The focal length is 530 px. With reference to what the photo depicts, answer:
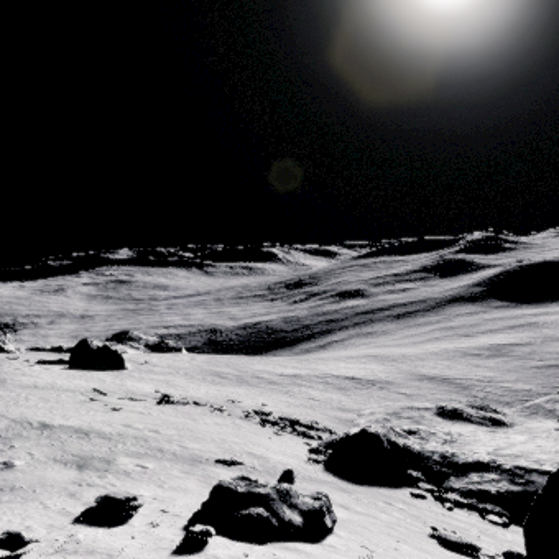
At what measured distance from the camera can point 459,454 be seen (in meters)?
26.1

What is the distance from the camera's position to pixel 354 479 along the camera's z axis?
22453 mm

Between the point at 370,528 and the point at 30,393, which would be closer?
the point at 370,528

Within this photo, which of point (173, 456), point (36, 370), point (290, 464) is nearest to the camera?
point (173, 456)

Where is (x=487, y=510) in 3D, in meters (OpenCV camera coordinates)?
(7.68, 8.65, 21.33)

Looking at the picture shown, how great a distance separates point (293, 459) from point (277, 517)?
12.2 m

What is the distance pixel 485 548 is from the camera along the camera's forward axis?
15.9m

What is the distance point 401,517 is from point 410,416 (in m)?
20.7

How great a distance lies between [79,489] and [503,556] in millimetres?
11556

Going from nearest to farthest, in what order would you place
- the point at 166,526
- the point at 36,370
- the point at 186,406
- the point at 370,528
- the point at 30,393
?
the point at 166,526 → the point at 370,528 → the point at 30,393 → the point at 186,406 → the point at 36,370

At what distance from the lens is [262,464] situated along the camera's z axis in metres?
21.1

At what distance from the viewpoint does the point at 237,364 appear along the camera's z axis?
64.1 m

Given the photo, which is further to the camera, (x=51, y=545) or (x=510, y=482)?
(x=510, y=482)

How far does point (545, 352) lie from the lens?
7163 cm

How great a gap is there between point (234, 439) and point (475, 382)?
38.4 meters

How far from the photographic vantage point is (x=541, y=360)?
66.7 m

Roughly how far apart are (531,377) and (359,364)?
19.3m

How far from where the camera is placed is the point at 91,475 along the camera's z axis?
16.8 metres

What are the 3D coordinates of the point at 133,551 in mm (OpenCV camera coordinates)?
(-2721, 4980, 9956)

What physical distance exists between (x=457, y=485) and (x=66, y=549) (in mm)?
17963

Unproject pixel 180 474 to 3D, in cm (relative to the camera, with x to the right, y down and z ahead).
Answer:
(-335, 637, 1765)

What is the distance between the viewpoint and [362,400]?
47.0 meters

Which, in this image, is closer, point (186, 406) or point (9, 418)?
point (9, 418)
